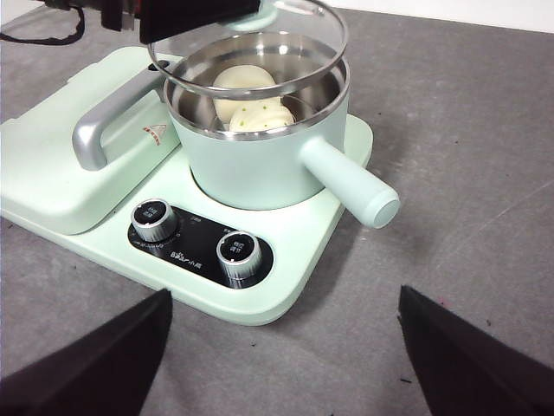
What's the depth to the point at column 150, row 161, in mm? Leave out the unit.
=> 379
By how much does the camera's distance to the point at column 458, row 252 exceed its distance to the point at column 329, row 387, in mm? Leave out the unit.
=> 71
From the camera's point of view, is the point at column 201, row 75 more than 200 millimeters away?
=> yes
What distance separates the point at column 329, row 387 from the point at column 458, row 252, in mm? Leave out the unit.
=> 175
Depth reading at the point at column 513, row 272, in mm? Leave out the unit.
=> 351
